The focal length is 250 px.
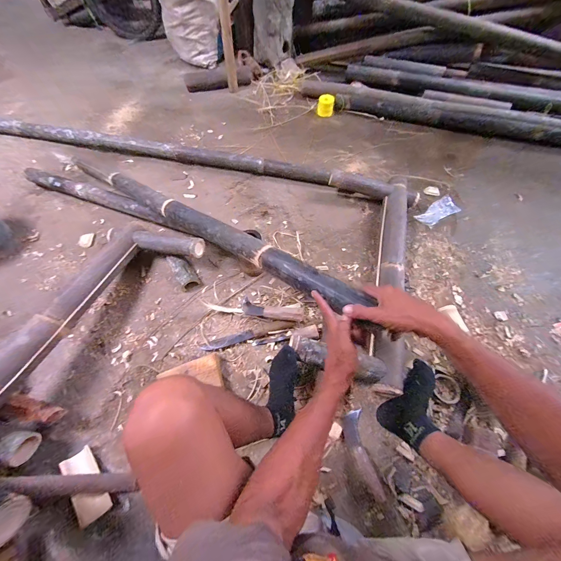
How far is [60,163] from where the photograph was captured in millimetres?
1232

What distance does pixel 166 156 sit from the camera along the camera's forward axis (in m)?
1.205

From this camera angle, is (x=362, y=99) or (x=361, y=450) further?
(x=362, y=99)

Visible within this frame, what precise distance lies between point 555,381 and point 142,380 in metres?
1.224

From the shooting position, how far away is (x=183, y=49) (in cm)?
160.3

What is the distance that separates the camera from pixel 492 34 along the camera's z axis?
1.095 metres

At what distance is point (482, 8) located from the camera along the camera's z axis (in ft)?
3.550

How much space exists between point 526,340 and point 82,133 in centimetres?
198.8

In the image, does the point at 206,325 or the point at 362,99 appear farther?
the point at 362,99

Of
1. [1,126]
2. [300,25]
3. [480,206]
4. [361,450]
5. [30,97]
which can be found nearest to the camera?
[361,450]

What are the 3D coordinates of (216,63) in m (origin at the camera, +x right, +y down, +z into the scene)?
(-0.417, -1.414, 1.653)

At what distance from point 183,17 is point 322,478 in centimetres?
225.9

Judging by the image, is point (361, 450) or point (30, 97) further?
point (30, 97)

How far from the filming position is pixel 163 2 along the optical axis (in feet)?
4.570

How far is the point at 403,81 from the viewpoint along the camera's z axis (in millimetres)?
1492

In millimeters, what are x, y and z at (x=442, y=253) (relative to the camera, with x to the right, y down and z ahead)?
(625, -104, 980)

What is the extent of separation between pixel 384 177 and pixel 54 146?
1582 millimetres

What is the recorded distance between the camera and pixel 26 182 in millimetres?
1173

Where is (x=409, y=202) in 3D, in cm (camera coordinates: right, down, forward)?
(52.7, -32.1, 104.0)

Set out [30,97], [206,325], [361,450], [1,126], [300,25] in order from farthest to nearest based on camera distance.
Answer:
[30,97] → [300,25] → [1,126] → [206,325] → [361,450]

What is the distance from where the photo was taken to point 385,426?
0.664 metres

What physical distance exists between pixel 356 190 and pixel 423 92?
0.958 metres

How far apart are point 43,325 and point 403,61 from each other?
1972mm
